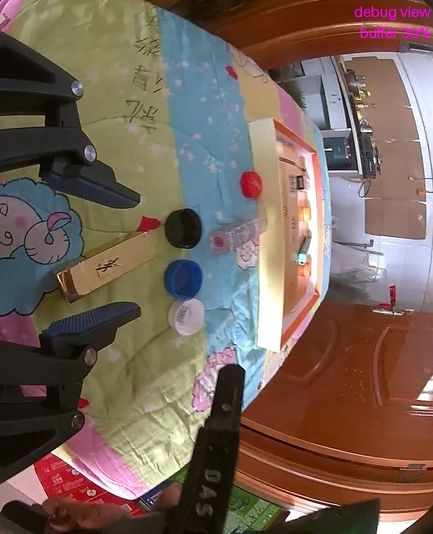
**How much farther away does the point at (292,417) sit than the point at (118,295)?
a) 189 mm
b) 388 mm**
b

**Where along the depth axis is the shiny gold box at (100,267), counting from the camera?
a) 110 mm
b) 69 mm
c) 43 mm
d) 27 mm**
a

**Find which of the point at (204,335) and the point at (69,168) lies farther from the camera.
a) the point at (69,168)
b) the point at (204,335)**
b

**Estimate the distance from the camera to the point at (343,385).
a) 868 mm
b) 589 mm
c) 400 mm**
b

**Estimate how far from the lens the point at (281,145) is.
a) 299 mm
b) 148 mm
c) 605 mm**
a

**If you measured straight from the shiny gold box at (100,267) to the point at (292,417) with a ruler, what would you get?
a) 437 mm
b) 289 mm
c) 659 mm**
c

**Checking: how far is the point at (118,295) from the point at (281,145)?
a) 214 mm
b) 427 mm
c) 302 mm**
c

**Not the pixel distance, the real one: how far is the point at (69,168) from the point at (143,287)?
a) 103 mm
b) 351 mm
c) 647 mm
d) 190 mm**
a

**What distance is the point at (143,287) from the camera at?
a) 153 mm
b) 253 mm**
a

